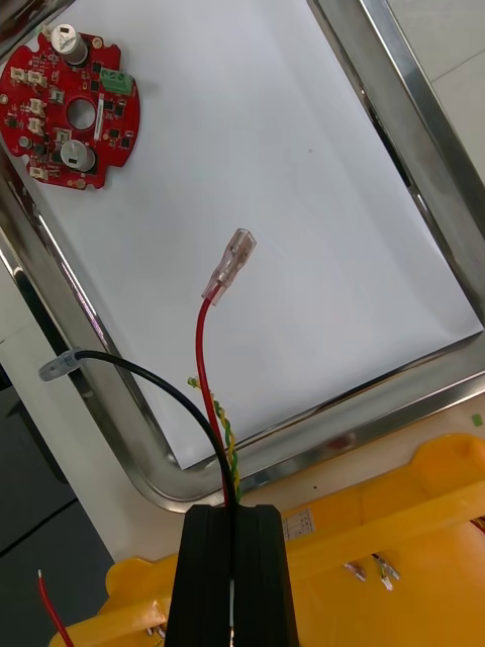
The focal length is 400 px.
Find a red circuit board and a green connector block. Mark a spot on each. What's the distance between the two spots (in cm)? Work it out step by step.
Red circuit board: at (115, 128), depth ≈ 24.9 cm
Green connector block: at (115, 82), depth ≈ 23.3 cm
Gap in the image plane ≈ 2.1 cm
Depth gap = 24.9 − 23.3 = 1.6 cm
Straight-line distance = √(gap in the image plane² + depth gap²) = √(2.1² + 1.6²) = 2.6 cm
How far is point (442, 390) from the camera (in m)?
0.213
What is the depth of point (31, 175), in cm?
25.1
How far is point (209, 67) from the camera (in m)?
0.237
